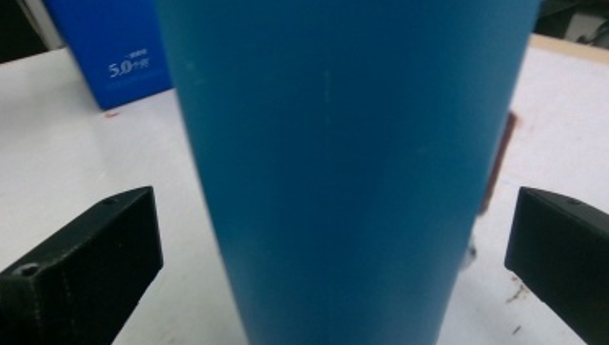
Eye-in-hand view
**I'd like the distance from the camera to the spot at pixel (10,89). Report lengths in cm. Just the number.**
35.3

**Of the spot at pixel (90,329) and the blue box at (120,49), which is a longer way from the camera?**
blue box at (120,49)

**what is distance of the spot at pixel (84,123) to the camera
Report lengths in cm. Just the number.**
28.6

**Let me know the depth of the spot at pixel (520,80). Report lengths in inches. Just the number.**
11.6

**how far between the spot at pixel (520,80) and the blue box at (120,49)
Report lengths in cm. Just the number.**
32.7

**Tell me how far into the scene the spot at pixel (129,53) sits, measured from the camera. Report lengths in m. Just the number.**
0.289

